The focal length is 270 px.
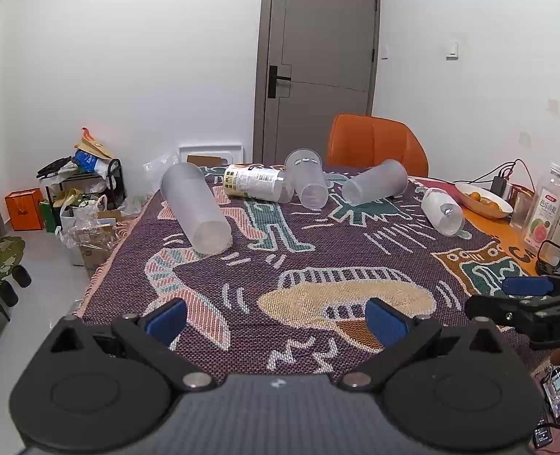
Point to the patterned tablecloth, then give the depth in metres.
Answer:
(317, 247), 0.392 metres

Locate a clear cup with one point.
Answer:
(308, 181)

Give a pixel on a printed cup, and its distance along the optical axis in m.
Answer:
(256, 183), 0.485 m

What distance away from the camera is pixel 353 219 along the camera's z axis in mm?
477

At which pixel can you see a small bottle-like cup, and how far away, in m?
[443,212], 0.435 m

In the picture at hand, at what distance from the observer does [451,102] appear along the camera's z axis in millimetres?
1055

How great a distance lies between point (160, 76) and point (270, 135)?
887 millimetres

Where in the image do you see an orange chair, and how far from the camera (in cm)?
(377, 146), 103.7 cm

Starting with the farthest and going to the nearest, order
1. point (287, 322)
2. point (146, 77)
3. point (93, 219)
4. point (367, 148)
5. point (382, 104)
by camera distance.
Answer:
point (382, 104) > point (146, 77) > point (93, 219) > point (367, 148) > point (287, 322)

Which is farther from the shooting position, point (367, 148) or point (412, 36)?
point (412, 36)

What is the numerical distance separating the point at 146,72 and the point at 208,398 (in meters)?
1.983

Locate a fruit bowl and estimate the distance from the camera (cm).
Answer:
[483,201], 61.7 cm

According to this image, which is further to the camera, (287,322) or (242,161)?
(242,161)

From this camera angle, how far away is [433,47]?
3.491 feet

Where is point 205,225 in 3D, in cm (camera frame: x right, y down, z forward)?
(-9.2, -0.3, 32.8)

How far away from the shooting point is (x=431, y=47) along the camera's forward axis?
3.550 ft

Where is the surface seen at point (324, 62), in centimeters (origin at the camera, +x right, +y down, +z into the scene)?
(31.1, -115.2, 163.2)

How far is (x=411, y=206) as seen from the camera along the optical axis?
0.560m

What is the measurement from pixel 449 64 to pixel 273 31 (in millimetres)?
1122

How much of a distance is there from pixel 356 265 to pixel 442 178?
45.88 inches

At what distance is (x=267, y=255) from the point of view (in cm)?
36.2

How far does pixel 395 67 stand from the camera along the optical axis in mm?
1465

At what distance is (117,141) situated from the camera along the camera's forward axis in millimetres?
1632
